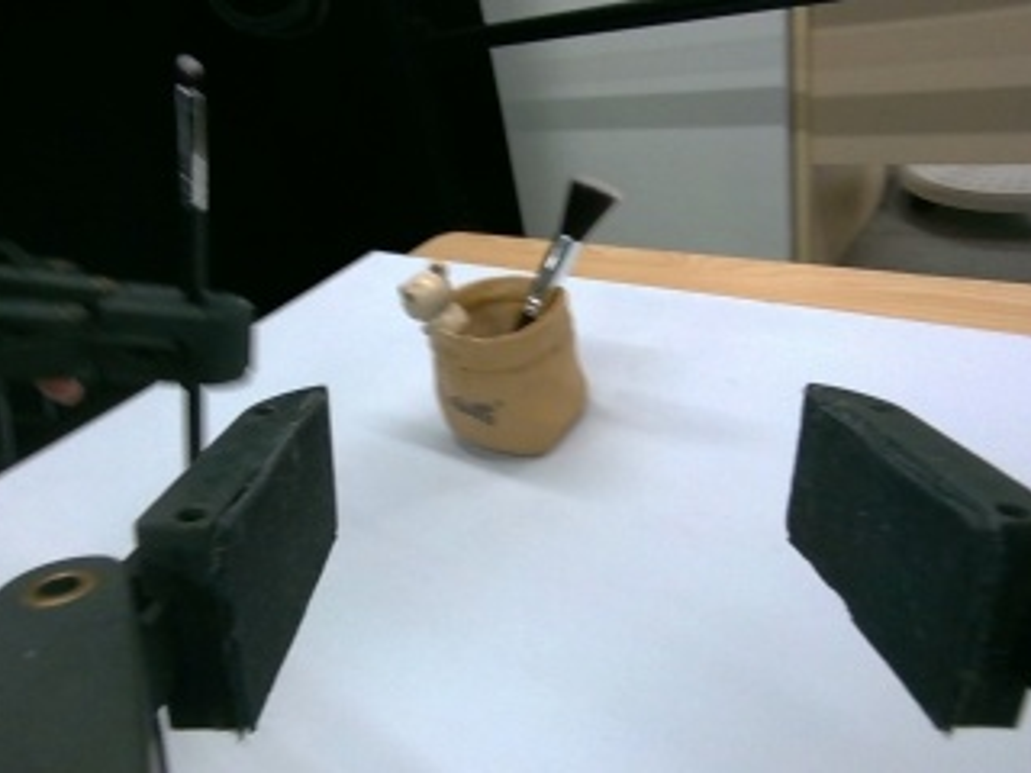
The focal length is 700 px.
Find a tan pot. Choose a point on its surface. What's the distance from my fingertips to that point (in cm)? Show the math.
Where the fingertips would meet: pixel (559, 427), depth: about 11.2 cm
Tan pot: pixel (507, 372), depth: about 35.0 cm
Forward = object depth - fingertip depth = 35.0 - 11.2 = 23.8 cm
Right of the fingertips: about -0.7 cm
Down from the fingertips: about -1.4 cm
Distance = sqrt(forward^2 + right^2 + down^2) = sqrt(23.8^2 + (-0.7)^2 + (-1.4)^2) = 23.9 cm
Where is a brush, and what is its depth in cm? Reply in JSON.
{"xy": [594, 198], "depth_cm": 34.5}
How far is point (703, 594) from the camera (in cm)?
28.2
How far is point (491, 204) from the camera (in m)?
1.800
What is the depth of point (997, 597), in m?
0.063
